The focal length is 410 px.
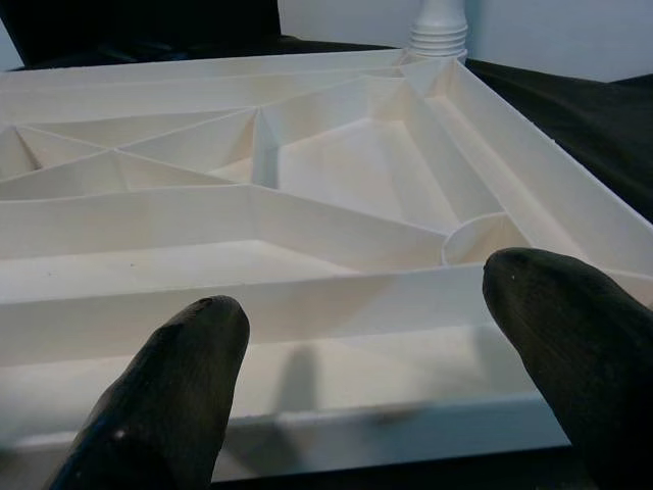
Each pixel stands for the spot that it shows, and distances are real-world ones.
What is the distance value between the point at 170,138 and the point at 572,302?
0.799ft

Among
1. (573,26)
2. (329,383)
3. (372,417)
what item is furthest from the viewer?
(573,26)

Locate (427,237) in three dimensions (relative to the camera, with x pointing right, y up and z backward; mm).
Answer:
(42, 1, -176)

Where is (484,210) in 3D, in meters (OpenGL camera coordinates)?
(0.076, 0.014, -0.201)

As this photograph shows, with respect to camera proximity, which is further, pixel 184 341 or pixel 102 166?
pixel 102 166

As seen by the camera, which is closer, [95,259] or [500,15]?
[95,259]

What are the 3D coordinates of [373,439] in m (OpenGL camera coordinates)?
(0.013, -0.054, -0.112)

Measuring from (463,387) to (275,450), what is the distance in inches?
2.74

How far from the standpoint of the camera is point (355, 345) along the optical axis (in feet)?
0.526

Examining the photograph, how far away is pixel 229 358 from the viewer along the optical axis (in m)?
0.090

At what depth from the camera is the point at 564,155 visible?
0.195 m

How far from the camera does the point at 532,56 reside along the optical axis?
0.415 metres

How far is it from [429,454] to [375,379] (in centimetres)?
3.4

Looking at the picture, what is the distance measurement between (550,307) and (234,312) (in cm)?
6.8

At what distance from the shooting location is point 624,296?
73 millimetres

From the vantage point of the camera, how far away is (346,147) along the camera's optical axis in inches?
11.90

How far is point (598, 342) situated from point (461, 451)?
0.069 metres

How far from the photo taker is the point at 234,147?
11.08 inches

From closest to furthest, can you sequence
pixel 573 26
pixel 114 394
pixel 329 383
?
pixel 114 394 < pixel 329 383 < pixel 573 26

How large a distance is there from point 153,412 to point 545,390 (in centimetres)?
7.0

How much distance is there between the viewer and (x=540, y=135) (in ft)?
0.702

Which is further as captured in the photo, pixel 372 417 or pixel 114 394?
pixel 372 417

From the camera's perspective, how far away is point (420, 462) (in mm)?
127
